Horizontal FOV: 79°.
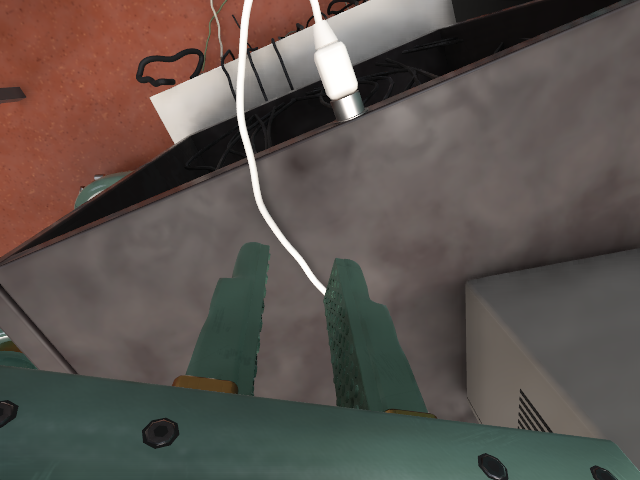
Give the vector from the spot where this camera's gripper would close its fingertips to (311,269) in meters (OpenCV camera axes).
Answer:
(0.003, 0.006, 0.104)

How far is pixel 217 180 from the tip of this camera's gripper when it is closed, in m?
0.103

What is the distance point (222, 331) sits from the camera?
0.308 feet

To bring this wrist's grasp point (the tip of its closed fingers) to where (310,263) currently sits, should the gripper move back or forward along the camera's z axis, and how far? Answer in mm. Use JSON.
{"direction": "forward", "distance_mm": 102}

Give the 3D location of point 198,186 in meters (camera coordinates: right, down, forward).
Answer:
(-0.071, -0.031, 0.228)

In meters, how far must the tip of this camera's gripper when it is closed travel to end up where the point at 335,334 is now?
0.036

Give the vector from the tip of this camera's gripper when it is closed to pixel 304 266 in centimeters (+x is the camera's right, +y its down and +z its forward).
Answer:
(-0.1, 0.4, 9.7)

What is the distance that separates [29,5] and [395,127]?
165.8 cm

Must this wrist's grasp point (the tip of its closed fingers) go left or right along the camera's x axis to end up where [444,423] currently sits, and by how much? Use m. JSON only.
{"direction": "right", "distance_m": 0.030}

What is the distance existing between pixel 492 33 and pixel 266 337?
0.529 meters

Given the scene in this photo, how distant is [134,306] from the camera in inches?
10.06

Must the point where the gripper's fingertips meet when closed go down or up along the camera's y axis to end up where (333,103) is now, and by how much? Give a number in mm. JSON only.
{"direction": "up", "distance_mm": 91}

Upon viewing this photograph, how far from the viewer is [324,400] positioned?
302 mm

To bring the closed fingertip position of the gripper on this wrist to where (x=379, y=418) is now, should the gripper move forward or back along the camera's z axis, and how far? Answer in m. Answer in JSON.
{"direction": "back", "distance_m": 0.087}

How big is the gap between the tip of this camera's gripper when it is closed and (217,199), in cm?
10.2

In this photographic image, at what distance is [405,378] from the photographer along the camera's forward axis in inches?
3.71

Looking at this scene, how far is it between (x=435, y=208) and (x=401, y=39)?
65.2cm

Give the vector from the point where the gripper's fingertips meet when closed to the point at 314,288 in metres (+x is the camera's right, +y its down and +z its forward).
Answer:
(0.005, 0.020, 0.109)

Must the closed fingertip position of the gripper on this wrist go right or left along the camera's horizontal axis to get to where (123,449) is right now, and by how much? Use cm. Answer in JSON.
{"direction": "left", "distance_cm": 1.7}

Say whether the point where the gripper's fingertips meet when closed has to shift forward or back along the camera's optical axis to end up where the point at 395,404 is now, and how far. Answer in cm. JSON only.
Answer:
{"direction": "back", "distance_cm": 6.7}
